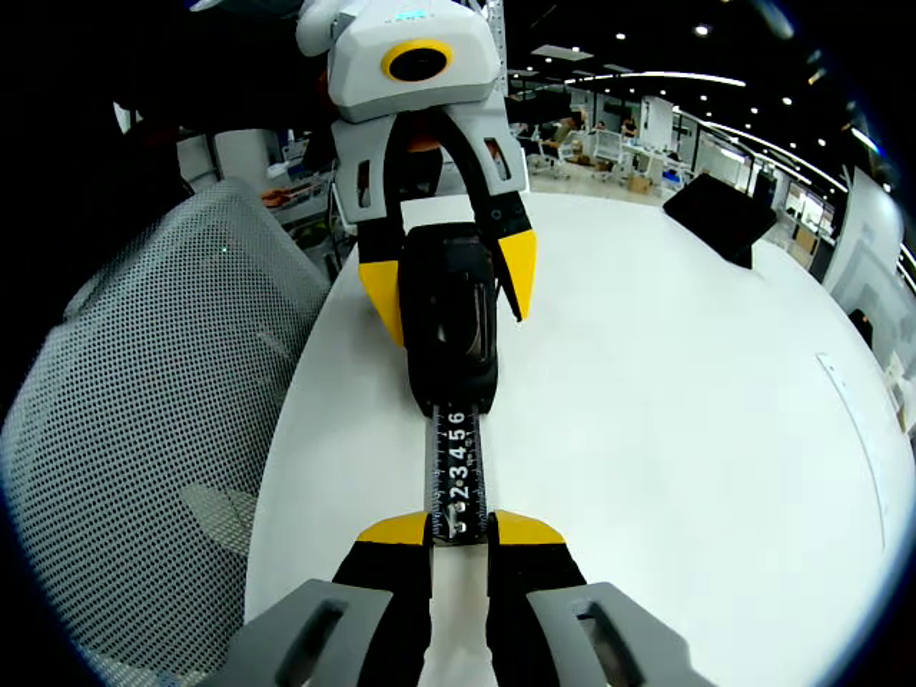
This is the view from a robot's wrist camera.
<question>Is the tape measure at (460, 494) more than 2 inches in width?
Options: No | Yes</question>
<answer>No</answer>
